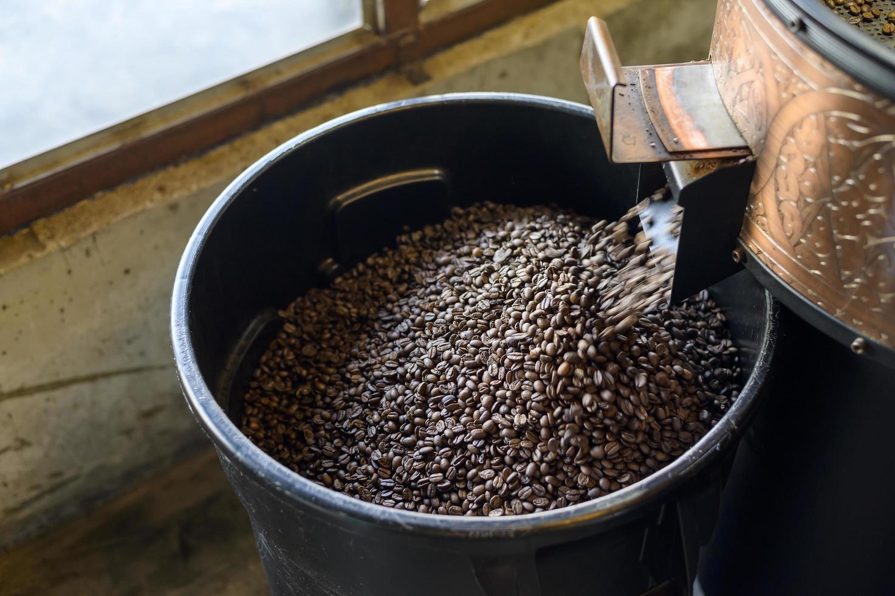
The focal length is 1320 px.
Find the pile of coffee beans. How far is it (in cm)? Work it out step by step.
Location: (492, 367)
Endpoints: (245, 396), (732, 346)
Size in the image = √((732 - 245)² + (396 - 346)²) = 490 px
Actual size ≈ 43.0 cm
Distance = focal length · actual size / size in the image = 1320 · 43.0 / 490 = 115.8 cm
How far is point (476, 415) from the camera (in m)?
1.110
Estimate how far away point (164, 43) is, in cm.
147.5
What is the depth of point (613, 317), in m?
1.120
